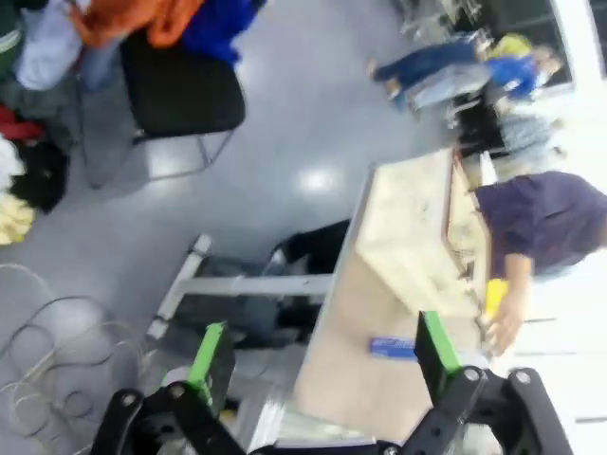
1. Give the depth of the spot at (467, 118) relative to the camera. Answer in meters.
Around 3.99m.
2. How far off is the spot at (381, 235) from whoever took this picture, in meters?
Around 0.71m.
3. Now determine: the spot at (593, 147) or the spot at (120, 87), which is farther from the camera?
The spot at (593, 147).
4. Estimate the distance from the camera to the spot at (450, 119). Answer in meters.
Around 4.17m.
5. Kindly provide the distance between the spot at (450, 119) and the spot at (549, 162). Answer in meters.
Around 1.60m.
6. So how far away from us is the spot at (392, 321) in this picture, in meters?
Around 0.82m.
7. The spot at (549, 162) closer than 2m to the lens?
No.
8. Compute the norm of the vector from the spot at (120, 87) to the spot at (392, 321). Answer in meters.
Around 1.35m.
